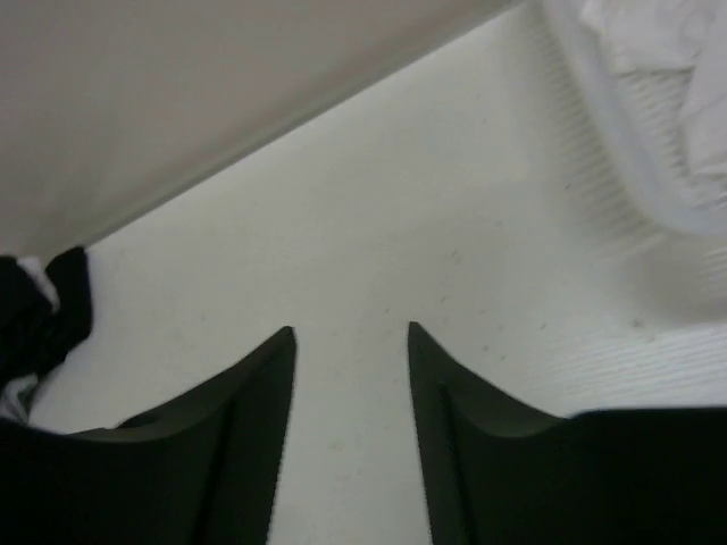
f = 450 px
Q: What's the z-distance of point 35,333 from the camera? (in cm) Just the number.
A: 56.7
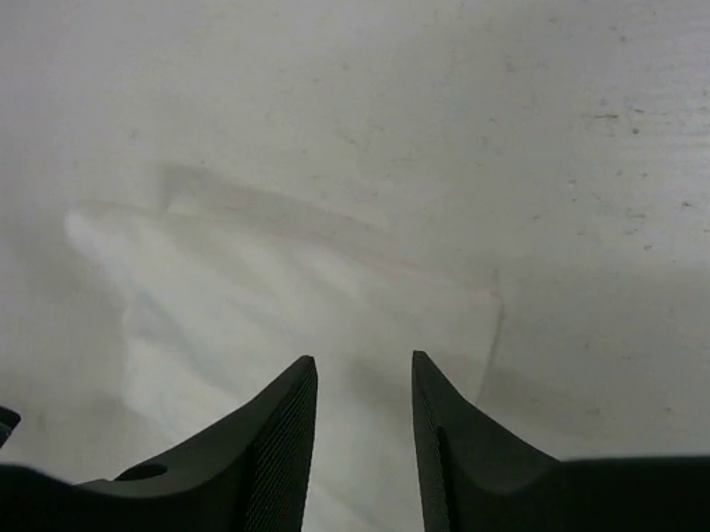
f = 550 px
Q: What's the z-distance of point 518,415 from the camera? (in cm) Just the number.
A: 17.0
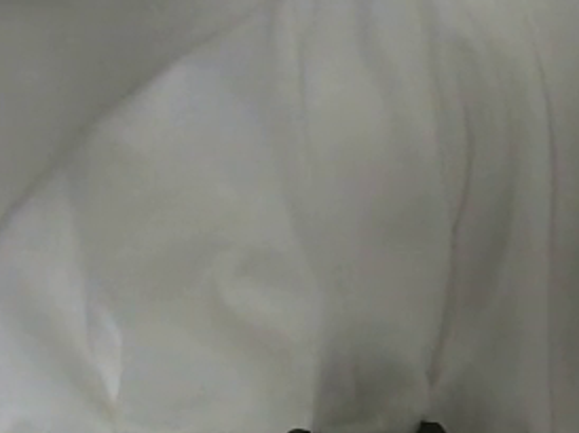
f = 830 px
Q: What's the z-distance of point 165,429 from the camera? (in cm) Just the number.
A: 17.7
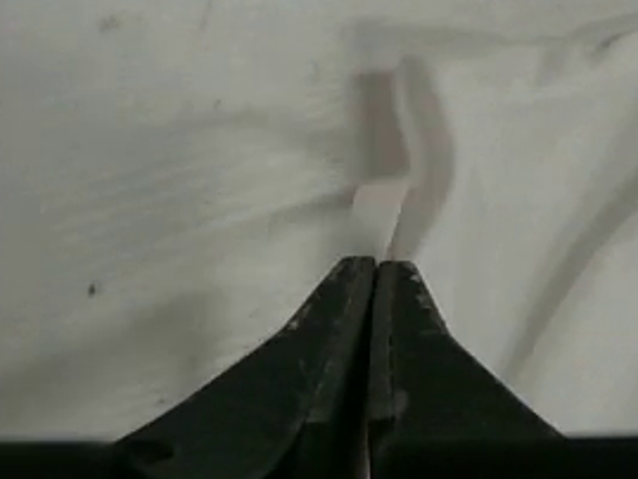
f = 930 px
Q: What's the z-distance of point 288,141 from the camera? (in cm) Just the number.
A: 17.9
